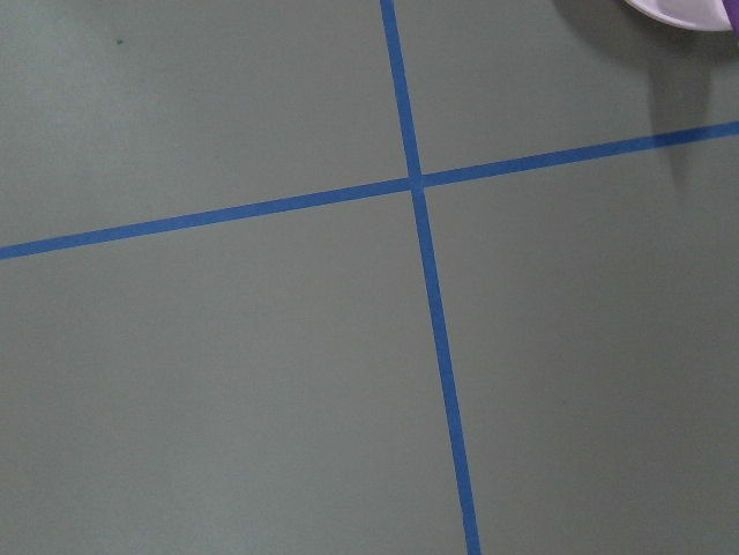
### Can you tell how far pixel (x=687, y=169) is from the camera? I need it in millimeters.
About 401 millimeters.

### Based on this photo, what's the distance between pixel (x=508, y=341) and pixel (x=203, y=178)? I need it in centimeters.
About 27.1 centimeters.

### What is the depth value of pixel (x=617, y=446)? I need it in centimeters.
About 40.5 centimeters.

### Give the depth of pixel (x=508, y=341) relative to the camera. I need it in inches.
About 16.2 inches.

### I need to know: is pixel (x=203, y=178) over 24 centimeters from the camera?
Yes.

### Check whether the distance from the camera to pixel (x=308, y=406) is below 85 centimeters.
Yes.

